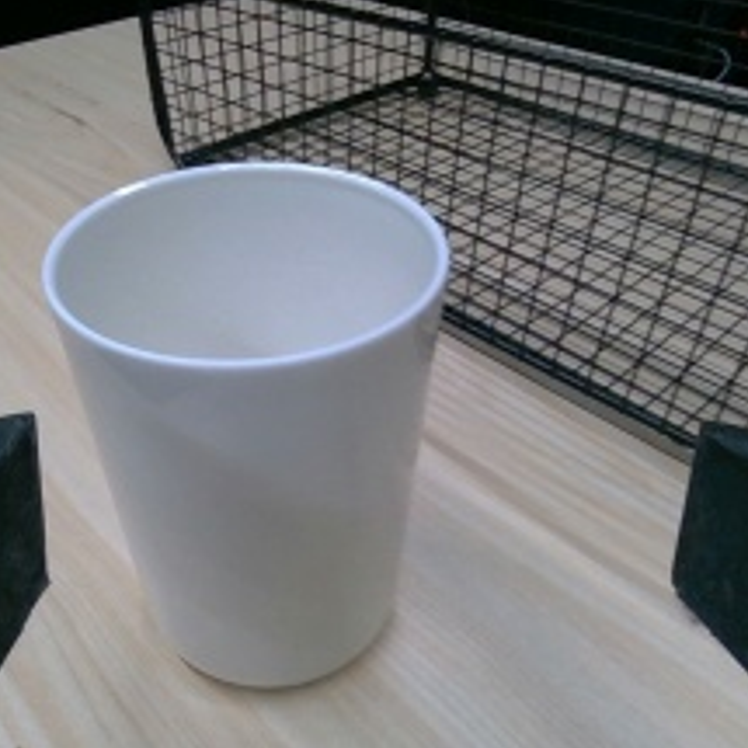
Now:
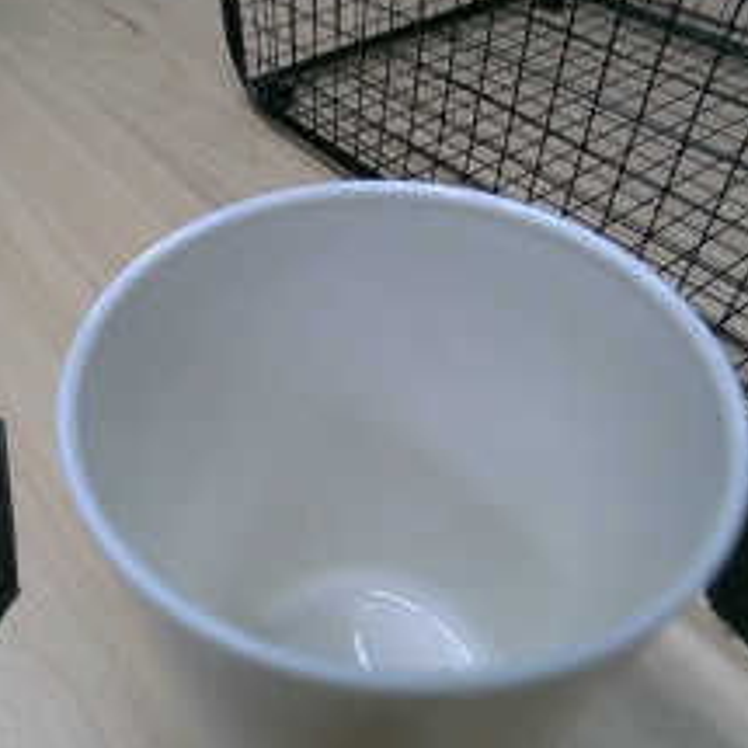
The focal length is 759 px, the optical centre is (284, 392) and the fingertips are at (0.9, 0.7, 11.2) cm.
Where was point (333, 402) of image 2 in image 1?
[235, 327]
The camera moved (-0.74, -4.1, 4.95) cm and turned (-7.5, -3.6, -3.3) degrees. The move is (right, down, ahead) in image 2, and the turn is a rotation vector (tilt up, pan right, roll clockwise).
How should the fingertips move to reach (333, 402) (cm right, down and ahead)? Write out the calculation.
In image 1: (235, 327)
Lens distortion: small
Without the rotation = (235, 327) rotated by (7.5, 3.6, 3.3) degrees = (289, 224)
Shift in y = 224 - 402 = -178 px
Pixels from centre = 224 - 392 = -168 px
Depth = (focal length · move down - pixels from centre · move ahead) / shift = (759 · (-4.1) - (-168) · 4.95) / (-178) = (-3111.9 - (-831.6)) / (-178) = -2280.3 / (-178) = 12.8 cm
Right of the camera = (x - centre x) · depth / focal length = (333 - 284) · 12.8 / 759 = 0.8 cm
Down from the camera = (y - centre y) · depth / focal length = (402 - 392) · 12.8 / 759 = 0.2 cm
Offset = (right, down, depth) - fingertips = (0.8, 0.2, 12.8) - (0.9, 0.7, 11.2) = (-0.1, -0.5, 1.6) cm
Between the fingers? no
